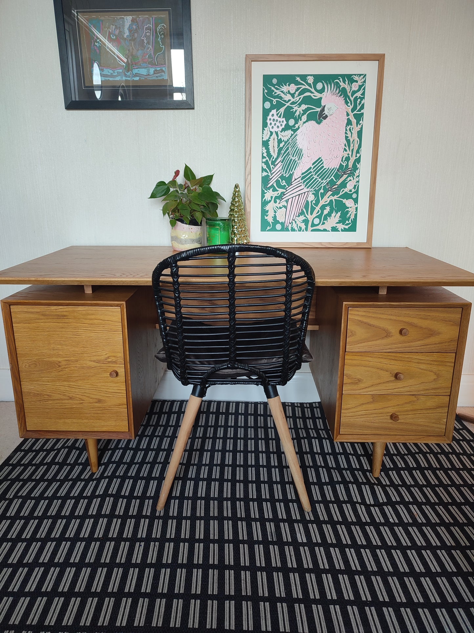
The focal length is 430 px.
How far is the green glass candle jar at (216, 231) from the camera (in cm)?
160.7
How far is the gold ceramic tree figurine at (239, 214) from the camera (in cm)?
164.3
